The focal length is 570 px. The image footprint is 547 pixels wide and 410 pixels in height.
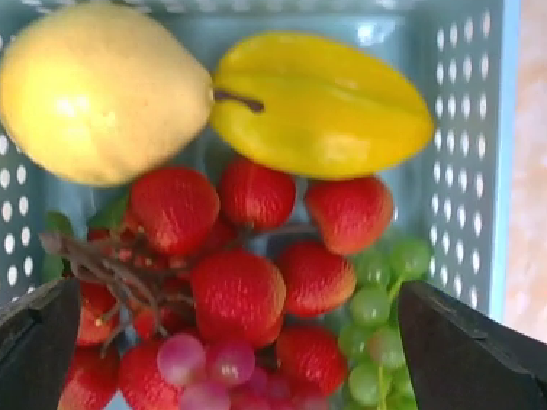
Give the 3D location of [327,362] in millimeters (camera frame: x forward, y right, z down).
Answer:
(265, 25, 73)

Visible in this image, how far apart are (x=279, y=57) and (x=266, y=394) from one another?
0.448 ft

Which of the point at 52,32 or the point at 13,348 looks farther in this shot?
the point at 52,32

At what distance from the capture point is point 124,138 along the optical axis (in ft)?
0.714

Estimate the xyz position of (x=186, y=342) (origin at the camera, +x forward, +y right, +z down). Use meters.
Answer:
(0.210, -0.032, 0.051)

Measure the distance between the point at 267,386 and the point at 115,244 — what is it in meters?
0.086

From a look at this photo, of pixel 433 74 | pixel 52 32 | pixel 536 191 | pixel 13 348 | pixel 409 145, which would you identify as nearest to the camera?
pixel 13 348

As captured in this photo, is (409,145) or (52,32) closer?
(52,32)

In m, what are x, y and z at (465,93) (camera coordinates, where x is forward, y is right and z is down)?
(0.230, 0.077, -0.045)

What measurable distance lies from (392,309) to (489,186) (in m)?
0.083

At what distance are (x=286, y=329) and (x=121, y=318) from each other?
0.264ft

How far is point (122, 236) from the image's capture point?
0.749 ft

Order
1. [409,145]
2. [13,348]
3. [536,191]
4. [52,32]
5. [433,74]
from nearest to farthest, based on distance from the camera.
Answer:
[13,348], [52,32], [409,145], [433,74], [536,191]

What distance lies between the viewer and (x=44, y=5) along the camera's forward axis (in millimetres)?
239

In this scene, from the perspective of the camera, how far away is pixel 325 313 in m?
0.263

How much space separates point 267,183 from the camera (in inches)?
9.77

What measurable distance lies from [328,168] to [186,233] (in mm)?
66

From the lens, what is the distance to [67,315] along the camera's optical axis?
0.440ft

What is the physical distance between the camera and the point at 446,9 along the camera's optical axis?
0.237 metres

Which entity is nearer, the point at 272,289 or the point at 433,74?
the point at 272,289

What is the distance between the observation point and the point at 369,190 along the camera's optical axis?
25.6cm

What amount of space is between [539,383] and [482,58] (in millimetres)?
160

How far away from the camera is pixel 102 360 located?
27.3cm
